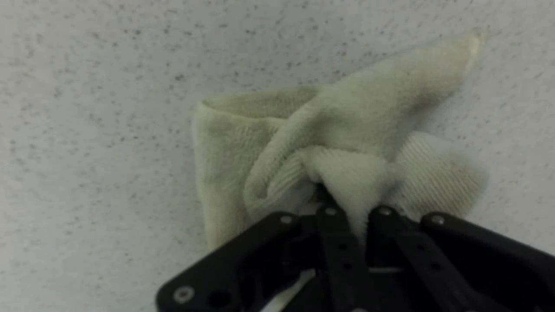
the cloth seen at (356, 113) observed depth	5.4 inches
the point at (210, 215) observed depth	6.4 inches
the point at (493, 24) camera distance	6.1 inches
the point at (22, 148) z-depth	5.7 inches
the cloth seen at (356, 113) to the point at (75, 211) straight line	5.7 inches
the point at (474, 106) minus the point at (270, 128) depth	0.9 inches
